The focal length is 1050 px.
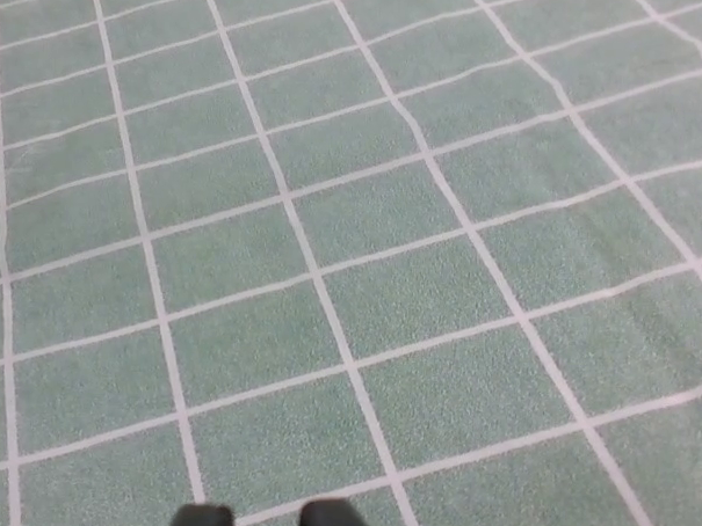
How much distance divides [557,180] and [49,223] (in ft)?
0.570

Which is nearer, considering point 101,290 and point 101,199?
point 101,290

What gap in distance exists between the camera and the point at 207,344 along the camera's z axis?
31.3 cm

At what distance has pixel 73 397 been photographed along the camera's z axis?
0.303 m

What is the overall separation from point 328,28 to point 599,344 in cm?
20.2

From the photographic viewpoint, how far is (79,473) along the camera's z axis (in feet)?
0.926

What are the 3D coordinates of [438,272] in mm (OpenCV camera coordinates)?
(26, 3, 323)

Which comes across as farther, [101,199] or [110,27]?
[110,27]

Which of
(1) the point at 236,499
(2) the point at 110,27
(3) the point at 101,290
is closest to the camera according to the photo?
(1) the point at 236,499

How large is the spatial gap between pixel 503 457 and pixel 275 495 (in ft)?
0.191

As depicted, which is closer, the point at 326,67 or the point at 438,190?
the point at 438,190

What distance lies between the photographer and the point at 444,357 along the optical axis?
0.297 m

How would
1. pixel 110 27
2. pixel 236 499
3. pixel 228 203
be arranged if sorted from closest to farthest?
1. pixel 236 499
2. pixel 228 203
3. pixel 110 27

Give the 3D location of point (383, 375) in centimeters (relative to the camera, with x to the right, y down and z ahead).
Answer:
(0.9, 3.2, 29.5)

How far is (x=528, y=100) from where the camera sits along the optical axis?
383mm

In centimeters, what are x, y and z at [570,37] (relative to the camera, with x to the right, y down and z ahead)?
(8.0, -8.3, 40.8)

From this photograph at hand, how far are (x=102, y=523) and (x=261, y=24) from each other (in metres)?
0.251

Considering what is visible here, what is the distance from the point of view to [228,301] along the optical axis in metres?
0.326

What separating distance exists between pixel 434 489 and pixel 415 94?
17.6 centimetres

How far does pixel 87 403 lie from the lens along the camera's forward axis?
0.987ft

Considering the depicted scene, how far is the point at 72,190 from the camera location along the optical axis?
0.380 metres

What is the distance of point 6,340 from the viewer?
32.6cm

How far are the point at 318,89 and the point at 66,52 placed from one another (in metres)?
0.126
